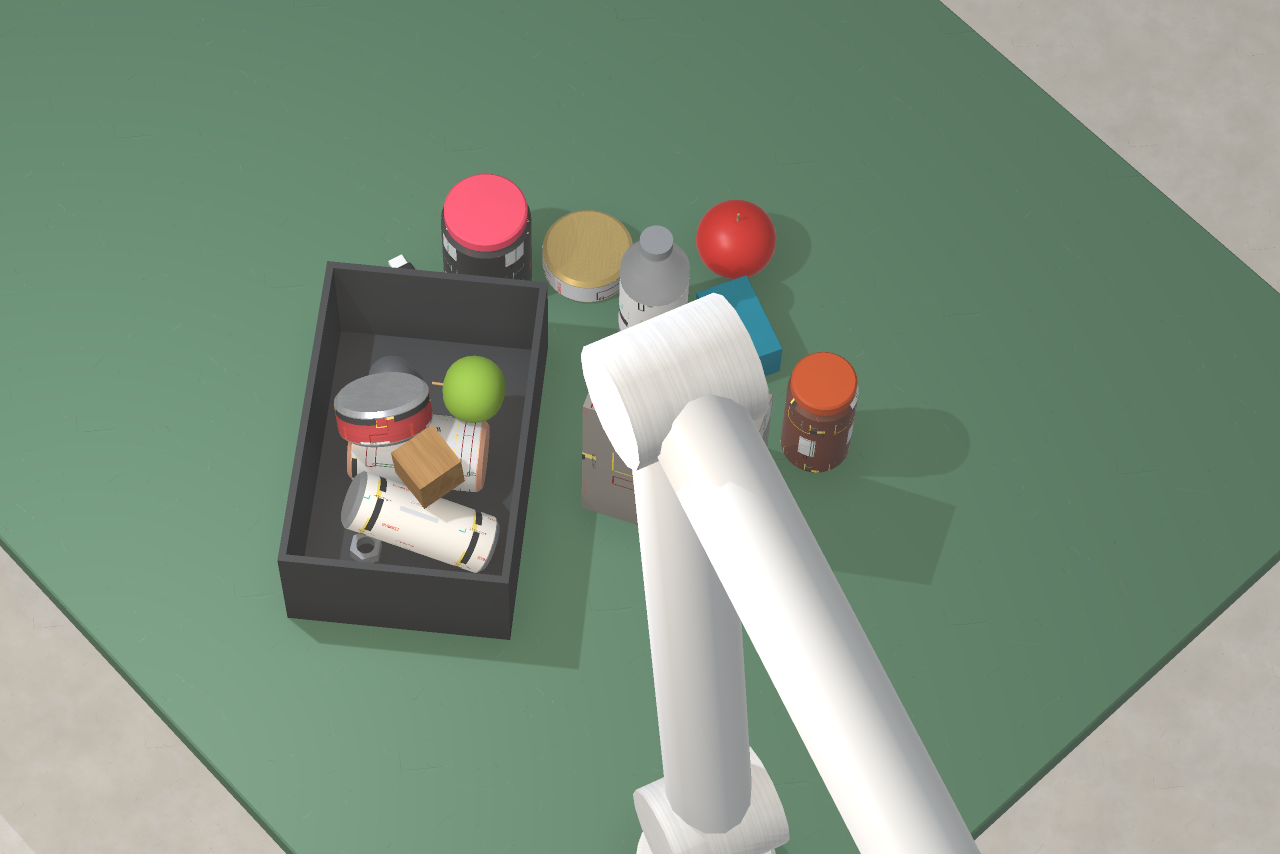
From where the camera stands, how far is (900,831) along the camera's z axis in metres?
2.126

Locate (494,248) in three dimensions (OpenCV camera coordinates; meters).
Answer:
(-0.132, -0.162, 3.001)

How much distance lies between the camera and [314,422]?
2.956 m

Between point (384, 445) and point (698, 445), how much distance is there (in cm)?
74.6

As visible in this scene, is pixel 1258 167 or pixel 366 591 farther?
pixel 1258 167

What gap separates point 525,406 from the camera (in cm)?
292.1

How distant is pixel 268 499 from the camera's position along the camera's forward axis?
9.866 ft

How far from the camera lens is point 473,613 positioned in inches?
114.36

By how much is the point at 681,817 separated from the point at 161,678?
52.6cm

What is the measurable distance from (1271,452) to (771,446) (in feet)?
1.513

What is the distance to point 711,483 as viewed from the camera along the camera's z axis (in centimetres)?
220.5

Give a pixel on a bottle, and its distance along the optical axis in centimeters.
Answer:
(652, 278), 297.3 centimeters

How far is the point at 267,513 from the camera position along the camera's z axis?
3.001 meters

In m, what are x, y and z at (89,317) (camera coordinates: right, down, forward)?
(-0.514, -0.102, 3.090)

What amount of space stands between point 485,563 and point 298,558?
182 millimetres

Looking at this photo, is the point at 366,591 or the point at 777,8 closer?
the point at 366,591

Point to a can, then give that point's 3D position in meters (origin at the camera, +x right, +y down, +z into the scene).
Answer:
(418, 525), at (-0.195, 0.087, 2.915)

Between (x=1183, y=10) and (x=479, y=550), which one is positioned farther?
(x=1183, y=10)

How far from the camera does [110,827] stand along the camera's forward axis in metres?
3.552
